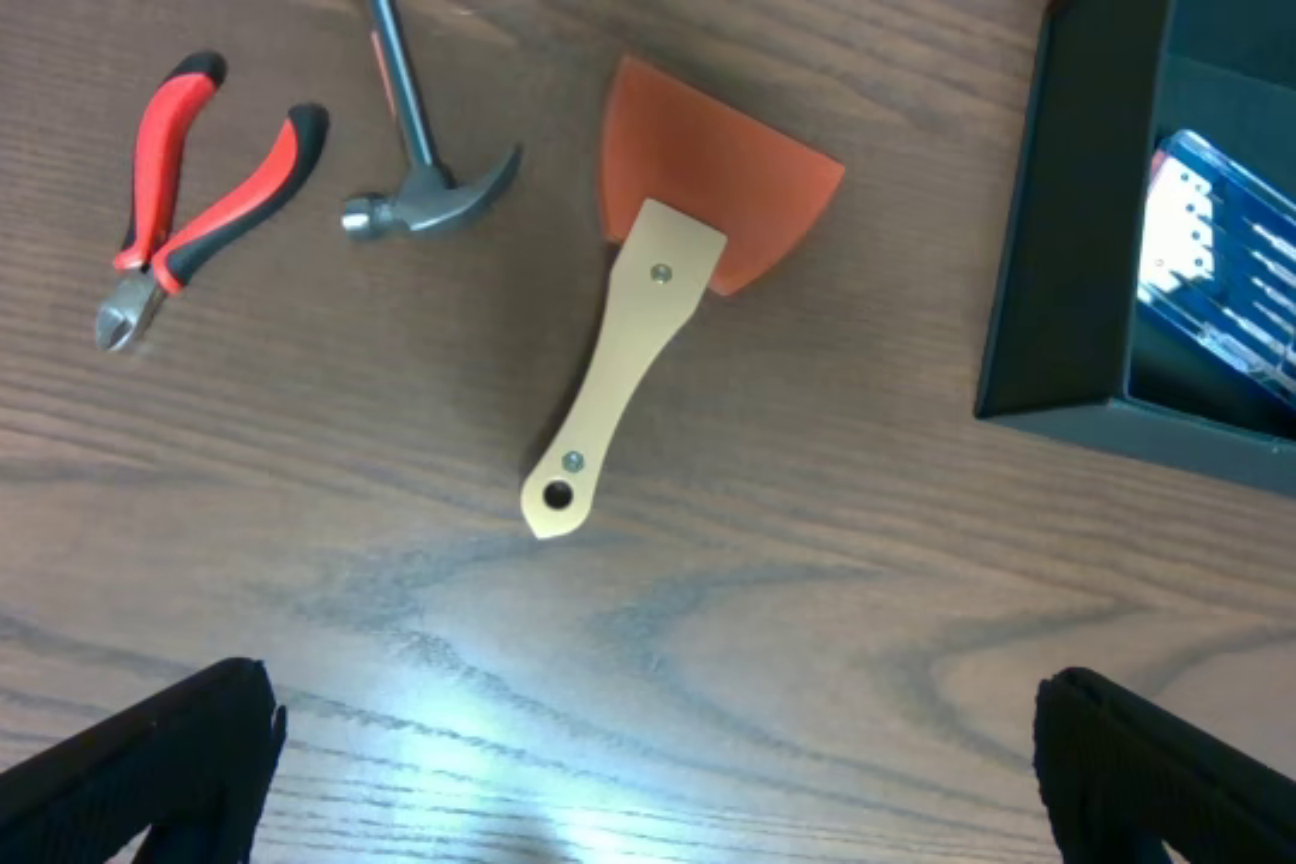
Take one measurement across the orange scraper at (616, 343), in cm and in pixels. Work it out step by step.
True size ≈ 17.5 cm
Edge pixels: (527, 519), (736, 111)
Size in pixels = √((736 - 527)² + (519 - 111)²) = 458 px
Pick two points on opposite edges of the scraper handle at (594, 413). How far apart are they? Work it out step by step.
True size ≈ 12.6 cm
Edge pixels: (537, 534), (688, 218)
Size in pixels = √((688 - 537)² + (534 - 218)²) = 350 px
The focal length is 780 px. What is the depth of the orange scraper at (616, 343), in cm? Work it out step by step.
Depth = focal length × true size / size in pixels = 780 × 17.5 / 458 = 29.8 cm
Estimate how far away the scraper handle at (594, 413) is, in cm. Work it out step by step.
Depth = focal length × true size / size in pixels = 780 × 12.6 / 350 = 28.1 cm
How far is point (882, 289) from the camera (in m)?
0.31
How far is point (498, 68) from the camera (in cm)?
29.7
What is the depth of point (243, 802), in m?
0.09
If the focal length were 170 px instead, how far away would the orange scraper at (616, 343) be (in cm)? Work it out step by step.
Depth = focal length × true size / size in pixels = 170 × 17.5 / 458 = 6.5 cm
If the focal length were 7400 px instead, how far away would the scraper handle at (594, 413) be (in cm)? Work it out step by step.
Depth = focal length × true size / size in pixels = 7400 × 12.6 / 350 = 266.4 cm
